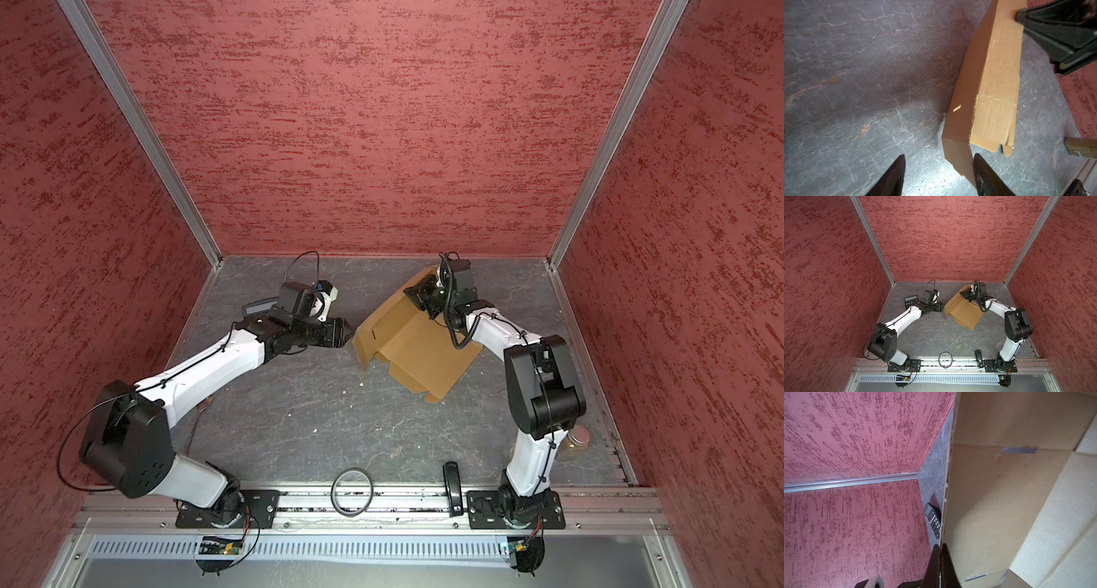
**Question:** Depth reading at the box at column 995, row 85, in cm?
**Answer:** 12.1 cm from the camera.

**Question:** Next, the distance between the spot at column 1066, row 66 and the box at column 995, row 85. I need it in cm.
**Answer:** Around 13.1 cm, point to point.

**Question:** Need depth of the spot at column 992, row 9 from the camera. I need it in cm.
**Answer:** Estimated at 17.8 cm.

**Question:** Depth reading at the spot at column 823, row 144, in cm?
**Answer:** 17.5 cm or so.

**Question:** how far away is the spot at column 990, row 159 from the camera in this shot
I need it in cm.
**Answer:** Maybe 27.9 cm.

